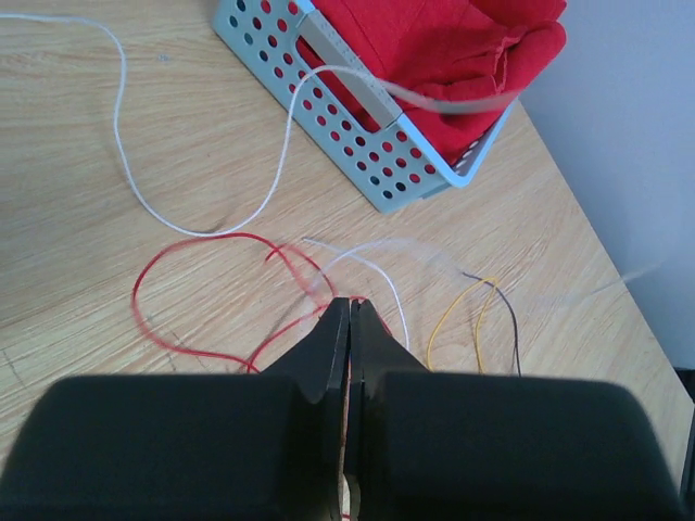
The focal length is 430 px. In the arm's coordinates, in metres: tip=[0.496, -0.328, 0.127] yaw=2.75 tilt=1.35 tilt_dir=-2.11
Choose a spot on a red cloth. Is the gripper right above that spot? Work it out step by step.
Red cloth: pixel (447, 49)
Spot straight below the gripper: (222, 366)
Gap right in the image ≈ 0.136 m
Gap up in the image ≈ 0.269 m
Image right, in the arm's axes = (cos(yaw), sin(yaw)) = (cos(2.75), sin(2.75)) = (-0.924, 0.382)
Image up, in the arm's axes = (-sin(yaw), cos(yaw)) = (-0.382, -0.924)
Move = gap right × image right + gap up × image up = 0.136 × (-0.924, 0.382) + 0.269 × (-0.382, -0.924) = (-0.228, -0.197) m
Target = tip + move = (0.496, -0.328) + (-0.228, -0.197) = (0.268, -0.525) m
Length of the move = √((-0.228)² + (-0.197)²) = 0.301 m
Lined up (within 0.02 m)? 0.301 ≥ 0.02, so no
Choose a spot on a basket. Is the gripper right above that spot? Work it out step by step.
Basket: pixel (392, 163)
Spot straight below the gripper: (222, 366)
Gap right in the image ≈ 0.087 m
Gap up in the image ≈ 0.143 m
Image right, in the arm's axes = (cos(yaw), sin(yaw)) = (cos(2.75), sin(2.75)) = (-0.924, 0.382)
Image up, in the arm's axes = (-sin(yaw), cos(yaw)) = (-0.382, -0.924)
Move = gap right × image right + gap up × image up = 0.087 × (-0.924, 0.382) + 0.143 × (-0.382, -0.924) = (-0.135, -0.099) m
Target = tip + move = (0.496, -0.328) + (-0.135, -0.099) = (0.361, -0.427) m
Length of the move = √((-0.135)² + (-0.099)²) = 0.167 m
Lined up (within 0.02 m)? 0.167 ≥ 0.02, so no
